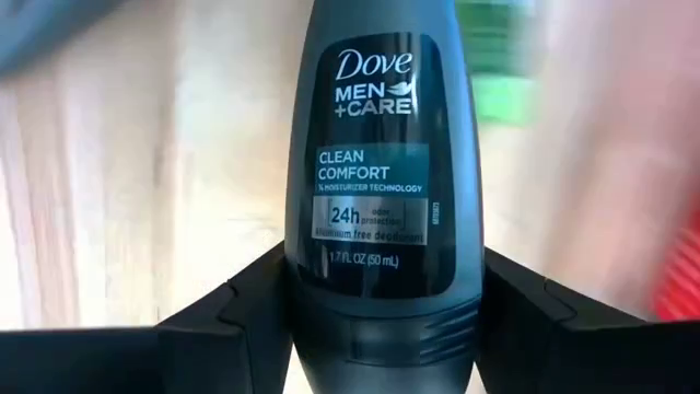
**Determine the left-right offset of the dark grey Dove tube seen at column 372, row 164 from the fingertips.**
The off-center distance of the dark grey Dove tube seen at column 372, row 164 from the gripper centerline is 0.6 centimeters left.

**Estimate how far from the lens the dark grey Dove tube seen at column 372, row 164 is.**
The camera's distance to the dark grey Dove tube seen at column 372, row 164 comes out to 7.1 centimeters.

